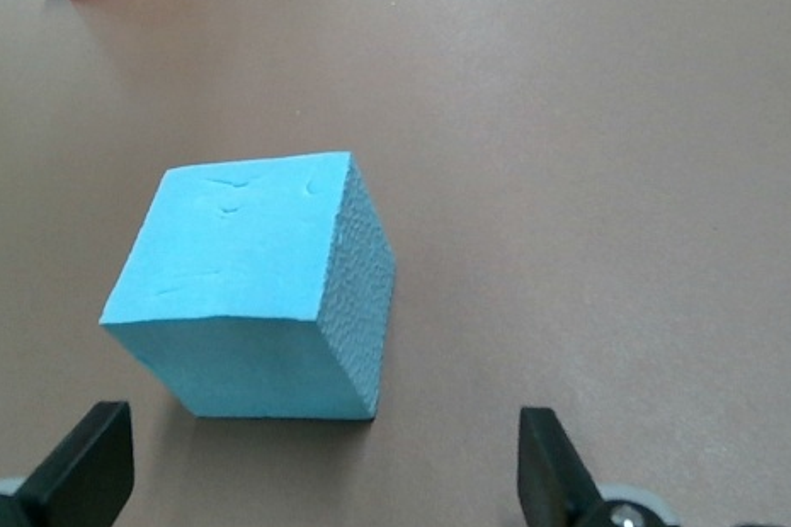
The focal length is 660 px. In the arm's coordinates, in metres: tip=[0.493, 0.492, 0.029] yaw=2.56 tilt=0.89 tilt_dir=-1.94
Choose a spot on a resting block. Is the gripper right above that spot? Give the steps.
Resting block: pixel (252, 293)
Going straight down, the gripper lands at: (370, 471)
Error right in the picture: about -0.015 m
Error up in the picture: about 0.027 m
Picture right, in the arm's axes = (cos(yaw), sin(yaw)) = (cos(2.56), sin(2.56)) = (-0.836, 0.549)
Picture up, in the arm's axes = (-sin(yaw), cos(yaw)) = (-0.549, -0.836)
Move = error right * picture right + error up * picture up = -0.015 * (-0.836, 0.549) + 0.027 * (-0.549, -0.836) = (-0.002, -0.031) m
New position = tip + move = (0.493, 0.492) + (-0.002, -0.031) = (0.491, 0.461) m
Length of the move = sqrt((-0.002)^2 + (-0.031)^2) = 0.031 m
Lined up (within 0.02 m)? 0.031 >= 0.02, so no
